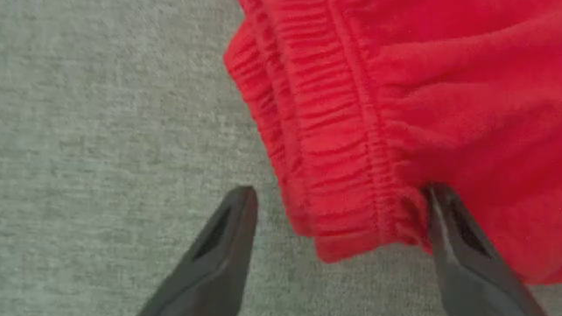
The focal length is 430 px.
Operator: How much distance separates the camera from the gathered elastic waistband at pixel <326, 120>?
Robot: 0.104 m
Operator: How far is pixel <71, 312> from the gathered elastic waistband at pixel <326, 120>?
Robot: 0.090 m
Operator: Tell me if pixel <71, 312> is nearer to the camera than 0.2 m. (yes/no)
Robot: yes
